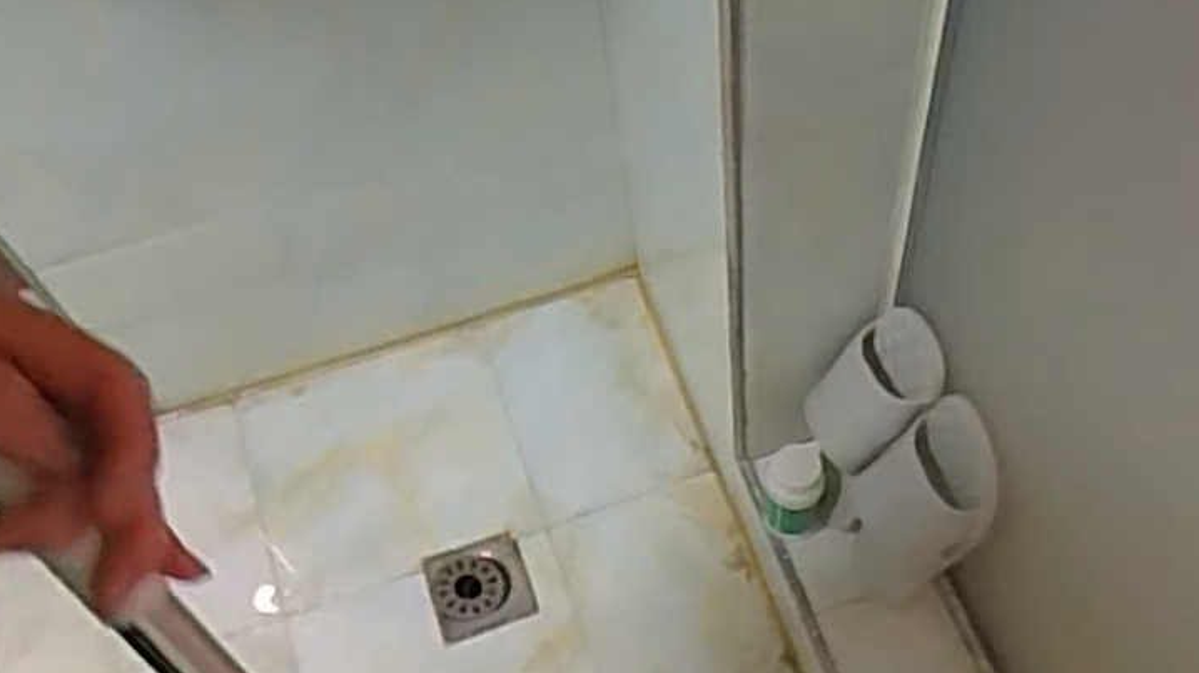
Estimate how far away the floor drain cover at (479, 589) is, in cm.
134.3
